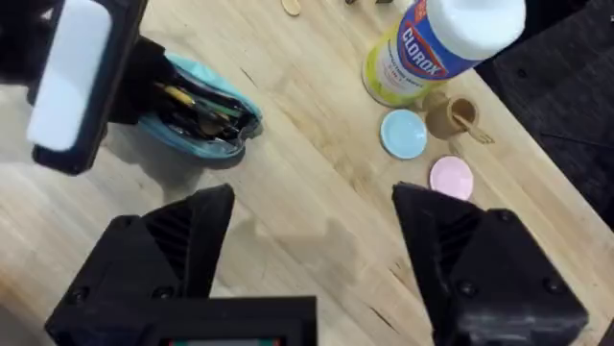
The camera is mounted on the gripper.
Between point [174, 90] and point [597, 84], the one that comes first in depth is point [174, 90].
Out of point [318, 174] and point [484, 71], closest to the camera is point [318, 174].
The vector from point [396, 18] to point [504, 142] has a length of 11 in.
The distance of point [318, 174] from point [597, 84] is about 84 in.
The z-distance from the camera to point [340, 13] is 22 in.
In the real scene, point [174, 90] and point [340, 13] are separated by 12 in, point to point.
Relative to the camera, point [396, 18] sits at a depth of 23 in.
